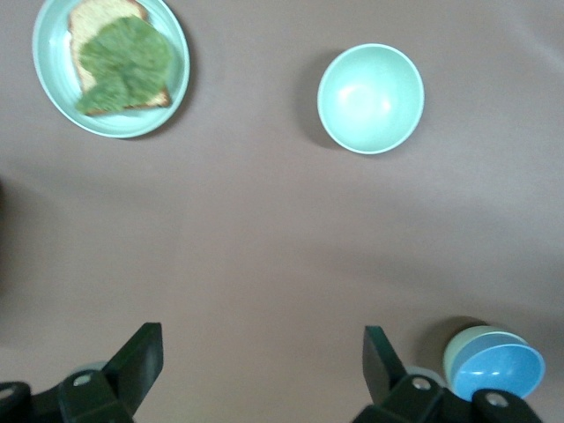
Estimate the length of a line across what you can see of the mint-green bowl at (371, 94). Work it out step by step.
Physical size ≈ 13.7 cm
Edge pixels: (371, 44), (371, 153)
Size in pixels = 153 - 44 = 109 px
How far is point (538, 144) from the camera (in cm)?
50.6
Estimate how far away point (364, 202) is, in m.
0.518
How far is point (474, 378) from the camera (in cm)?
55.9
